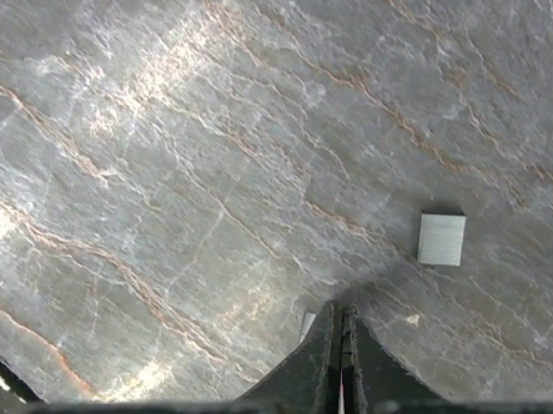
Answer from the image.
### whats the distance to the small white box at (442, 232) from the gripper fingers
approximately 39 mm

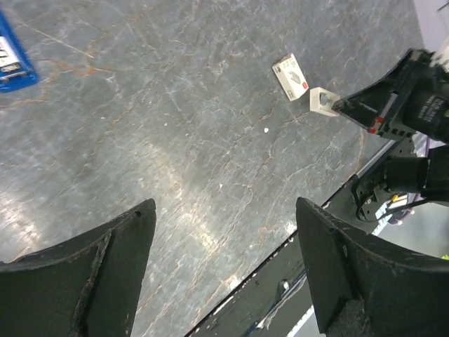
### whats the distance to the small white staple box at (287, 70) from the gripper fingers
approximately 272 mm

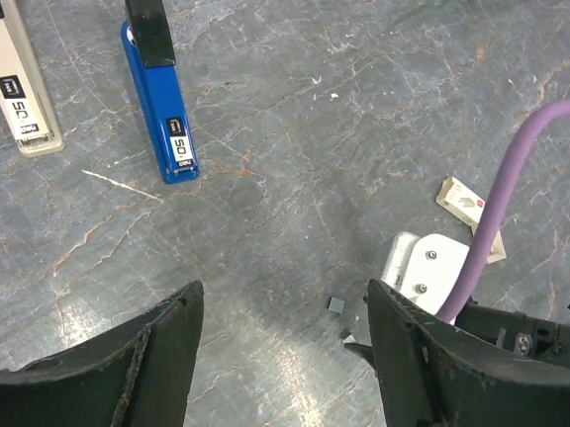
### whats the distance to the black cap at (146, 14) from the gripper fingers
approximately 261 mm

